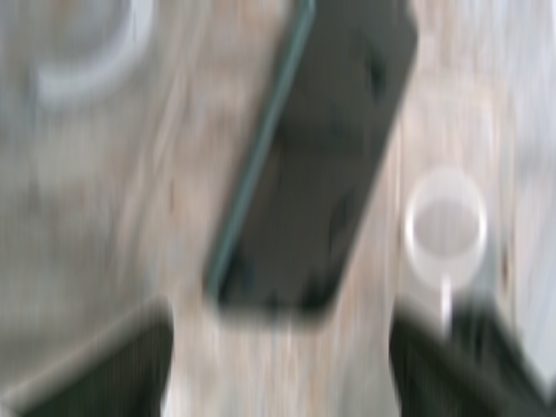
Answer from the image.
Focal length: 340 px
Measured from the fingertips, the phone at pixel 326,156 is 2.7 in away.
